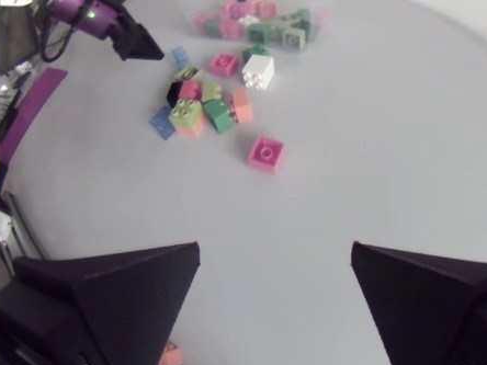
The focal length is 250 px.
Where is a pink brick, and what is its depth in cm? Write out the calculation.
Location: (264, 155)
Opposite edges: (251, 150), (280, 158)
Size in the image = sqrt((280 - 251)^2 + (158 - 150)^2) = 30 px
Actual size: about 3.4 cm
Depth = focal length * actual size / size in the image = 250 * 3.4 / 30 = 28.3 cm
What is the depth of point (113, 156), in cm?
31.1
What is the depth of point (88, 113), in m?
0.36
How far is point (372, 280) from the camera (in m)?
0.08
